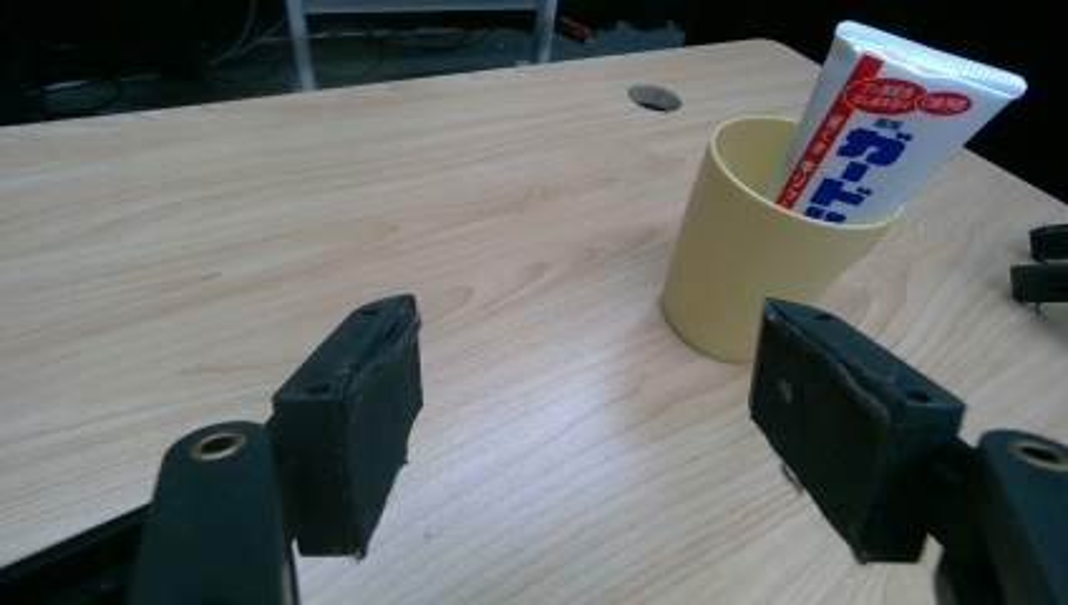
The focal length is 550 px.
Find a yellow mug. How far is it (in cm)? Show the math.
Position in the image: (741, 253)
Opposite edges: (690, 190), (816, 298)
Size in pixels = √((816 - 690)² + (298 - 190)²) = 166 px
True size ≈ 7.5 cm
Distance = focal length × true size / size in pixels = 550 × 7.5 / 166 = 24.8 cm
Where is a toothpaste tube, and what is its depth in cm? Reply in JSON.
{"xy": [903, 124], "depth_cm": 19.7}
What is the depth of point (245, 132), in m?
0.371
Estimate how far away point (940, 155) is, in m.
0.198
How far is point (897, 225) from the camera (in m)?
0.404
